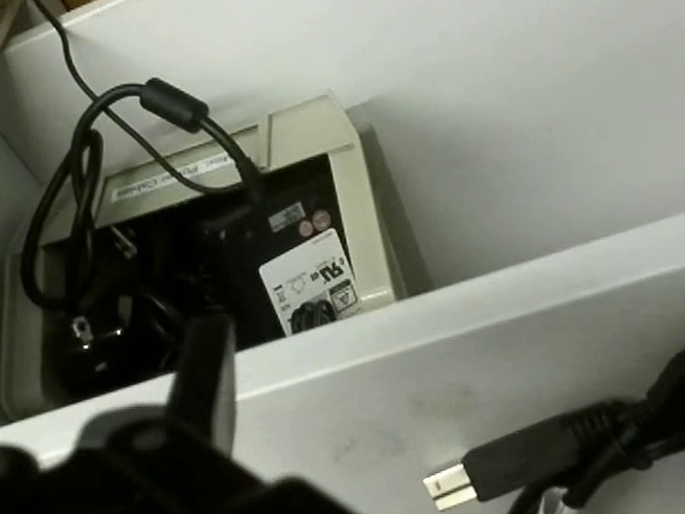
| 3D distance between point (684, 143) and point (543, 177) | 8.3 centimeters |
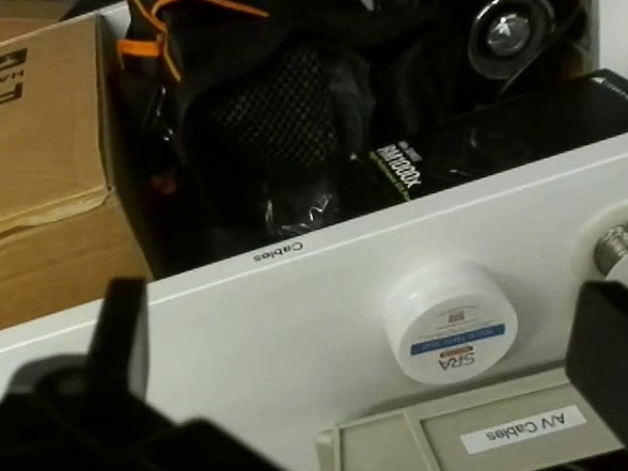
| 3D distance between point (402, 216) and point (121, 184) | 18.9 centimeters |
